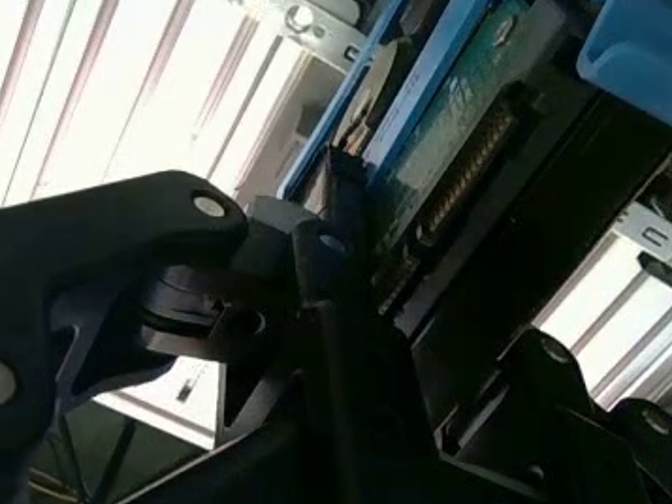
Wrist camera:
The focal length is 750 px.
Question: In this image, which is closer: the spot at (584, 429) or the spot at (164, 111)?
Answer: The spot at (584, 429)

Question: checking depth order, the spot at (262, 356) or the spot at (258, 66) nearer the camera?
Answer: The spot at (262, 356)

Question: For this photo, is the spot at (415, 51) or the spot at (241, 296) closer to the camera?
Answer: The spot at (241, 296)

Question: What depth does the camera see the spot at (373, 474) at? Report lengths in inches.
Answer: 2.9 in

Question: Not the pixel distance, the real one: how far is the spot at (258, 66) from the spot at (262, 356)? Report lengths in inches.
Answer: 15.2 in

